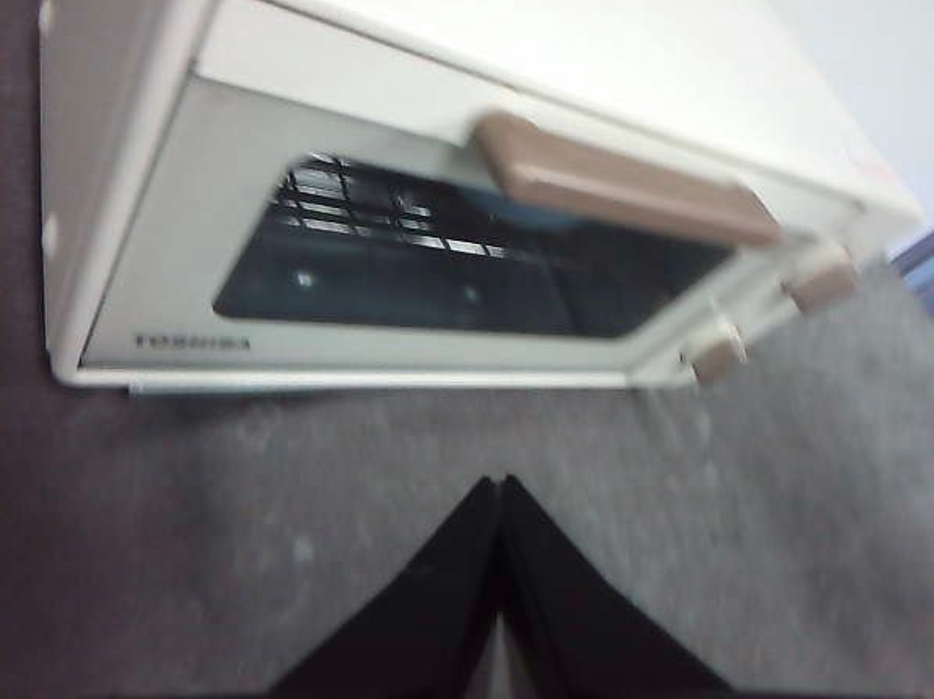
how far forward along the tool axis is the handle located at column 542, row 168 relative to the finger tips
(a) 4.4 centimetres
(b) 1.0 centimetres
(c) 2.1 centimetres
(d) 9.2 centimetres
d
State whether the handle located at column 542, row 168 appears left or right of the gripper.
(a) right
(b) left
a
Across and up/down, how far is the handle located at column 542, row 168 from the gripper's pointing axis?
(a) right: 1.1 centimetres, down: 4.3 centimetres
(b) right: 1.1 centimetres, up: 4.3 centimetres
b
